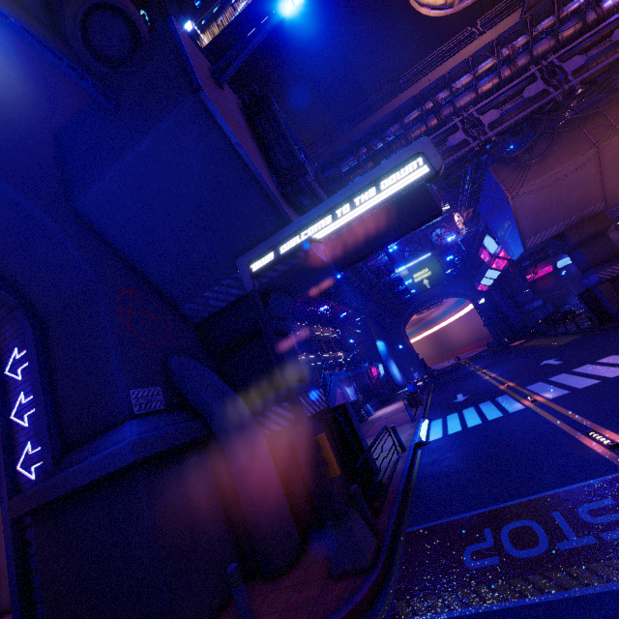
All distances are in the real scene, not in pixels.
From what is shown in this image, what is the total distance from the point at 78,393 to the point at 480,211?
107 feet

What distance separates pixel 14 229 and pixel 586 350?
2565 centimetres

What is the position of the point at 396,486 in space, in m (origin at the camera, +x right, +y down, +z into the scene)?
(2.57, 5.28, 9.20)

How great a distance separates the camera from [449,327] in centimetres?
7375

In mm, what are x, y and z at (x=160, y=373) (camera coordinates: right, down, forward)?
(-4194, 1805, 8688)

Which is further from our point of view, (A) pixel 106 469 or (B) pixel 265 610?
(A) pixel 106 469

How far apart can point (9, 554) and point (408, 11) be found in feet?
307

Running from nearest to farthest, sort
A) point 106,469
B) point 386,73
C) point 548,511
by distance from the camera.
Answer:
point 548,511 < point 106,469 < point 386,73

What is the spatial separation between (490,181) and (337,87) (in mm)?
56742

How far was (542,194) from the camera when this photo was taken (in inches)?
875

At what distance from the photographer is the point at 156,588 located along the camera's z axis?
596cm

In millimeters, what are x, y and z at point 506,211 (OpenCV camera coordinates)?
(15113, -7538, 23766)

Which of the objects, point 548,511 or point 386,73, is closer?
point 548,511

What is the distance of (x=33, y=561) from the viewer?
7961 millimetres

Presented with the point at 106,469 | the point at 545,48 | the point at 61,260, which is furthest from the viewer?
the point at 545,48

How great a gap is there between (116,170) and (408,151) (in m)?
7.42

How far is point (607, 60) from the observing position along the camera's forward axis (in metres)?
18.0

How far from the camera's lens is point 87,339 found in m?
8.25

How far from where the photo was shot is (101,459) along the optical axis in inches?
257

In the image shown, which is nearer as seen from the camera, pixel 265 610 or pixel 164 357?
pixel 265 610

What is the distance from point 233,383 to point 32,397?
18.3 ft

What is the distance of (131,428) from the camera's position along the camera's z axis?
6.98m

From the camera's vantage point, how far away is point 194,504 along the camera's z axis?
7242mm
